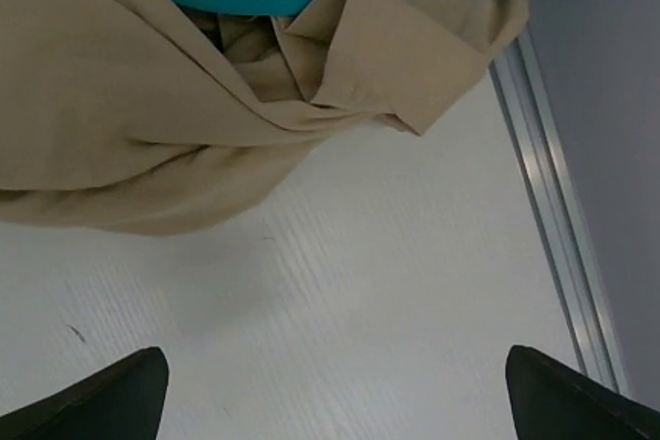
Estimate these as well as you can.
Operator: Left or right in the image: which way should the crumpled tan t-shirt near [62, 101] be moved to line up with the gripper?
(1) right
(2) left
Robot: (1)
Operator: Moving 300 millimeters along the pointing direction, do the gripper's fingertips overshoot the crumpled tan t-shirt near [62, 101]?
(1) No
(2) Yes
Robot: (2)
